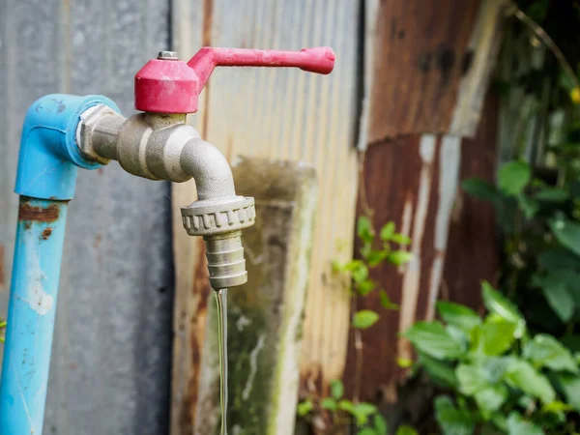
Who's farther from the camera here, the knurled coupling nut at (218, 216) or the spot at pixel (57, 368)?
the spot at pixel (57, 368)
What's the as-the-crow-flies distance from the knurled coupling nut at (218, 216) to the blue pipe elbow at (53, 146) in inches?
about 4.0 in
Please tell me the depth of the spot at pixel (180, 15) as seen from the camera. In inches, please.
about 25.2 in
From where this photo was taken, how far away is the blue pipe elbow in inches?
about 18.8 in
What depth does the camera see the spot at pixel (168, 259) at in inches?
about 26.6 in
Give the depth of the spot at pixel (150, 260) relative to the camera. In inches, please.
about 26.3 in
